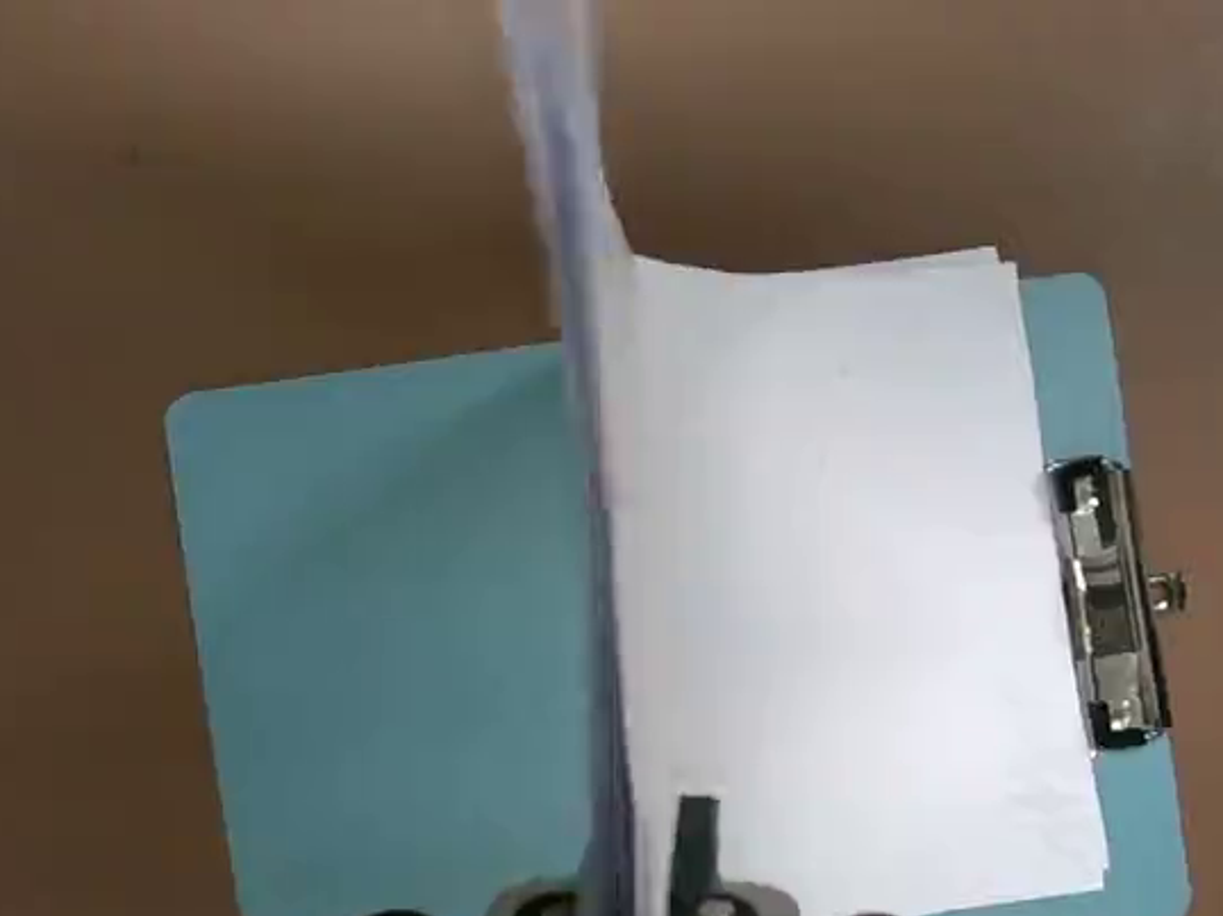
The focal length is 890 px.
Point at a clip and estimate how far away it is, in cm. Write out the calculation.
Position in the image: (1105, 603)
Endpoints: (1104, 457), (1145, 743)
Apparent size = √((1145 − 1104)² + (743 − 457)²) = 289 px
Physical size ≈ 9.5 cm
Depth = focal length × physical size / apparent size = 890 × 9.5 / 289 = 29.3 cm
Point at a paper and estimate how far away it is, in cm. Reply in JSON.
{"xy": [844, 567], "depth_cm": 28.5}
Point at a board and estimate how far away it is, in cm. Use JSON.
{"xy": [369, 612], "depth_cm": 27.8}
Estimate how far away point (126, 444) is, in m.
0.275
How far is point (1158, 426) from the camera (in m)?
0.295
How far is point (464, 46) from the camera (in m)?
0.282
